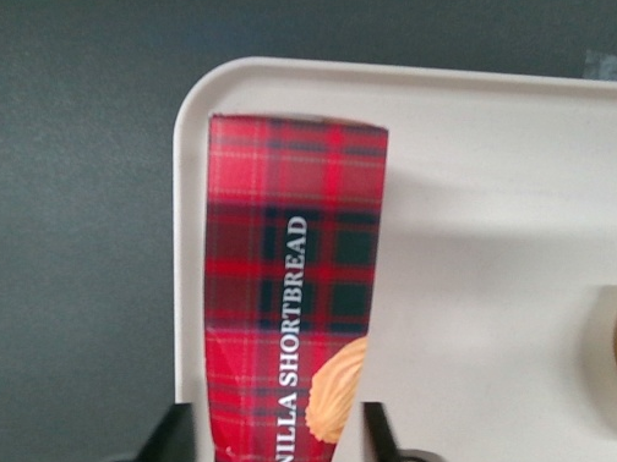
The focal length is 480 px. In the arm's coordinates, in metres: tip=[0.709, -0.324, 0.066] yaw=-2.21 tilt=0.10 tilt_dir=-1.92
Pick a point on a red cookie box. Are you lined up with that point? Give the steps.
Red cookie box: at (294, 322)
Where the gripper would land: (273, 418)
Offset right in the image ≈ 0.005 m
Offset up in the image ≈ 0.046 m
Image right, in the arm's axes = (cos(yaw), sin(yaw)) = (cos(-2.21), sin(-2.21)) = (-0.597, -0.803)
Image up, in the arm's axes = (-sin(yaw), cos(yaw)) = (0.803, -0.597)
Move = offset right · image right + offset up · image up = 0.005 · (-0.597, -0.803) + 0.046 · (0.803, -0.597) = (0.034, -0.031) m
Target = tip + move = (0.709, -0.324) + (0.034, -0.031) = (0.743, -0.355) m
Distance to move = √(0.034² + (-0.031)²) = 0.046 m
Lined up (within 0.02 m)? 0.046 ≥ 0.02, so no
